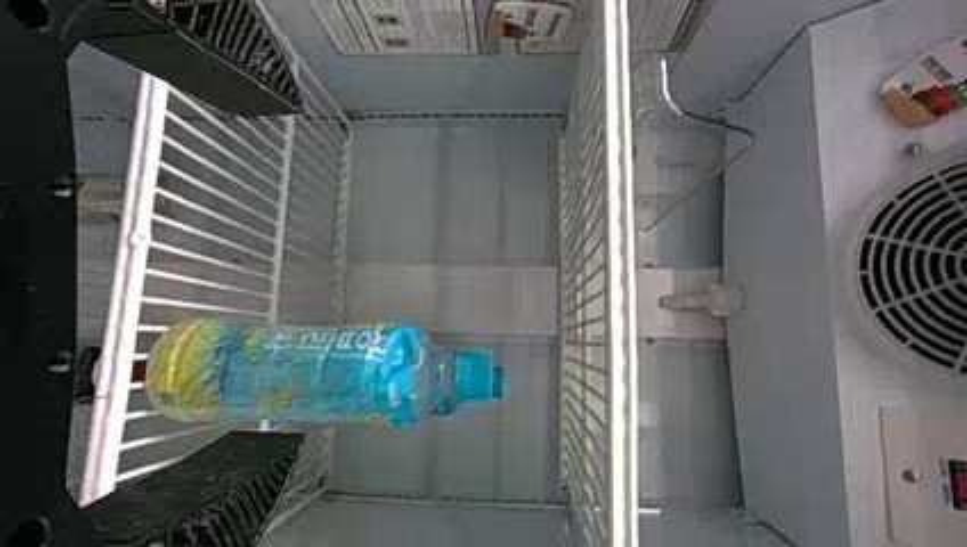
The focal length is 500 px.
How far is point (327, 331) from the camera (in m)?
0.307
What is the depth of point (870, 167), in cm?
39.2
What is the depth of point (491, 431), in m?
0.593
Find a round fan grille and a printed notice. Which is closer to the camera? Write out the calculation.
Round fan grille: at (911, 256), depth ≈ 35.6 cm
Printed notice: at (375, 28), depth ≈ 45.5 cm
Compare the depths: 35.6 < 45.5
Closer to the camera: round fan grille
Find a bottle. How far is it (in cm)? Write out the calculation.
Position in the image: (356, 372)
Edge pixels: (324, 421), (326, 327)
Size in the image = √((326 - 324)² + (421 - 327)²) = 94 px
Real size ≈ 5.6 cm
Distance from the camera = focal length × real size / size in the image = 500 × 5.6 / 94 = 29.8 cm
